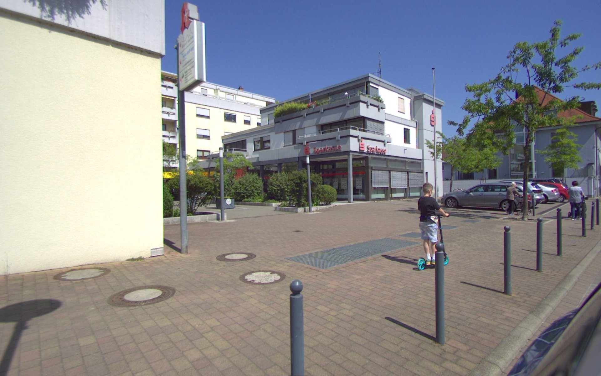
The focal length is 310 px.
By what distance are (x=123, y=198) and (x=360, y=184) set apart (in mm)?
19727

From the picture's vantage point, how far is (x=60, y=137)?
515 centimetres

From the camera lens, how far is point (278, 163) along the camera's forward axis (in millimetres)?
26780

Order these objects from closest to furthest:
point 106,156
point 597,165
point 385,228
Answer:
point 106,156 → point 385,228 → point 597,165

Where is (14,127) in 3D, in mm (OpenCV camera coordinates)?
(-4311, -839, 4748)

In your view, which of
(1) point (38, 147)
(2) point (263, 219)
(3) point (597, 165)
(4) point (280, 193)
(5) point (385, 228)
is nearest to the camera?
(1) point (38, 147)

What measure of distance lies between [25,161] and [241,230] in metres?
5.74

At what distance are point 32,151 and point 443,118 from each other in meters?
33.5

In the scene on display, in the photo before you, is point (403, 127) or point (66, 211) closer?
point (66, 211)

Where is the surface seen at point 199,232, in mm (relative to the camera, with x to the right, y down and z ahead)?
(-2918, 1395, 9368)

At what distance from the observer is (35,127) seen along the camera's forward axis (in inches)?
193

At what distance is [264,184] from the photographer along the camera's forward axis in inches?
1119

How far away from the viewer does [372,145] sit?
23024mm

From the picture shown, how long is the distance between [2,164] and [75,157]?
2.99 ft

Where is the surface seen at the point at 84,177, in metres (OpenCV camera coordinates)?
(-3.66, -0.12, 5.35)

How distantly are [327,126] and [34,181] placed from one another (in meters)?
23.9

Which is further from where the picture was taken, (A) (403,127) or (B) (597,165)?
(B) (597,165)

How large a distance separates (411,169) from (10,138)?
26575mm

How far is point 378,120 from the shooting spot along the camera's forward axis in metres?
24.8

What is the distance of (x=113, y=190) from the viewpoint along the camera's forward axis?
566 centimetres

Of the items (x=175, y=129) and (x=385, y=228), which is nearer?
(x=385, y=228)

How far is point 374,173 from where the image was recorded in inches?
909

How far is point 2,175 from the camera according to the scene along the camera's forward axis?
465 cm
